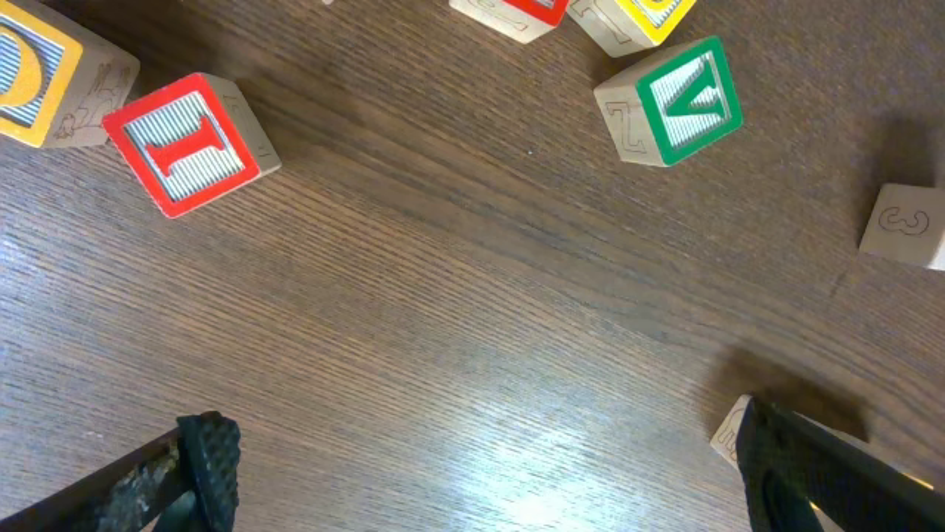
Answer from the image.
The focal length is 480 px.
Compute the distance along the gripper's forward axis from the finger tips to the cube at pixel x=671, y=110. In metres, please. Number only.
0.084

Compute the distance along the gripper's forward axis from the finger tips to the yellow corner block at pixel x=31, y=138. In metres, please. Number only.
0.052

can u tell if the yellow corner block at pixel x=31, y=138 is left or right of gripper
left

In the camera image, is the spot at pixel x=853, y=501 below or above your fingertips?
below

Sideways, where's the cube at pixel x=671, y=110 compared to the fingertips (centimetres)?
6.2 to the right

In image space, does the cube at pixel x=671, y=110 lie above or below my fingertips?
above

